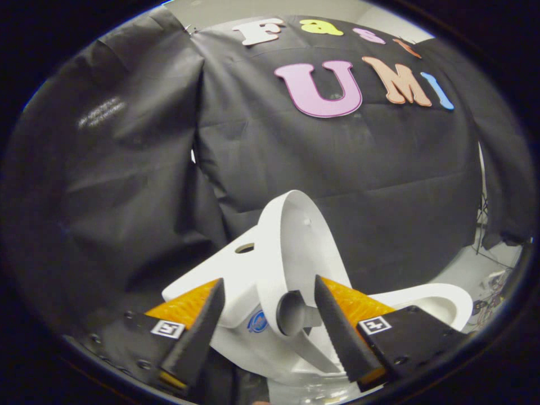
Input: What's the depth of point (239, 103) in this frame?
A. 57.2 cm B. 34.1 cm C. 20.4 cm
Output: A
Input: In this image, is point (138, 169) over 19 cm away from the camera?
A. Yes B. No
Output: A
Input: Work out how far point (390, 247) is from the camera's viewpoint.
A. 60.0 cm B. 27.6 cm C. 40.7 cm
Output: A
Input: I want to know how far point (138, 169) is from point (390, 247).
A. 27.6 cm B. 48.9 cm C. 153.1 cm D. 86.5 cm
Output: D
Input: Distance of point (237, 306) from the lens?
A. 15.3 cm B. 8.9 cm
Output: A
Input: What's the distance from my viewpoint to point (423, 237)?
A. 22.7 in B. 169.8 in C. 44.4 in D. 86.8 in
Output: A
